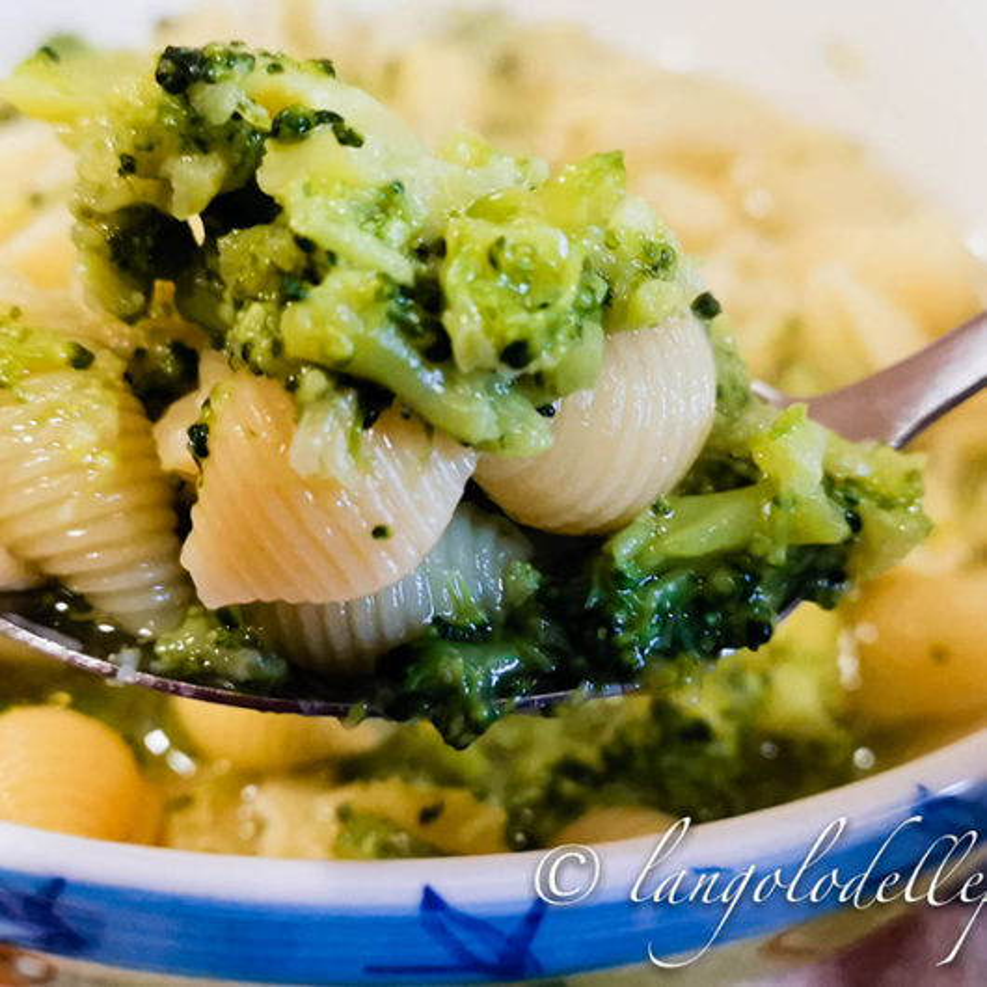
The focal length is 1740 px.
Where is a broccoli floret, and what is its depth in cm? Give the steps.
Position in the image: (656, 743)
Edges: (347, 777), (846, 710)
Span in the image = sqrt((846 - 347)^2 + (777 - 710)^2) = 503 px
True span ≈ 4.5 cm
Distance = focal length * true span / span in the image = 1740 * 4.5 / 503 = 15.6 cm
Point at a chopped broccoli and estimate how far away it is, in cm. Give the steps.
Position in the image: (678, 570)
Edges: (388, 712), (917, 459)
Span in the image = sqrt((917 - 388)^2 + (712 - 459)^2) = 586 px
True span ≈ 4.3 cm
Distance = focal length * true span / span in the image = 1740 * 4.3 / 586 = 12.8 cm
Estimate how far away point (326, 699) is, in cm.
12.8
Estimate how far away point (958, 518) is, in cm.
16.8
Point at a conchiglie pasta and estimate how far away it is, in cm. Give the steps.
Position in the image: (313, 513)
Edges: (194, 516), (462, 490)
Span in the image = sqrt((462 - 194)^2 + (516 - 490)^2) = 269 px
True span ≈ 1.8 cm
Distance = focal length * true span / span in the image = 1740 * 1.8 / 269 = 11.6 cm
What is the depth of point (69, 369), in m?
0.129
